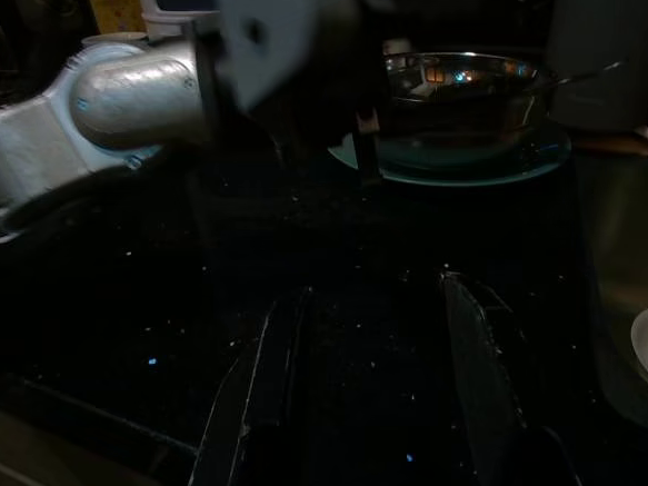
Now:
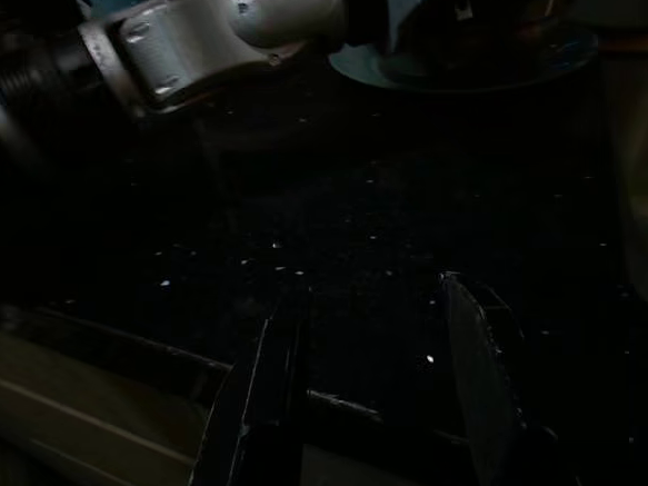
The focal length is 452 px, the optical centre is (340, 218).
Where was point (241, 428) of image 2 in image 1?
on the gripper
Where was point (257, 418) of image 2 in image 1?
on the gripper
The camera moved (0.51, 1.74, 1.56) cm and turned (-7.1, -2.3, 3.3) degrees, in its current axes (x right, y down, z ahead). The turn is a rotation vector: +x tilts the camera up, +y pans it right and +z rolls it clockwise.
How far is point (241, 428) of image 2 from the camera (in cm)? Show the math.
Same point in image 1: it moves with the camera, so can't triangulate
Estimated depth ≈ 6.5 cm
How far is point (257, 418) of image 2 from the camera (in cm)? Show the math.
Same point in image 1: it moves with the camera, so can't triangulate
Estimated depth ≈ 6.6 cm
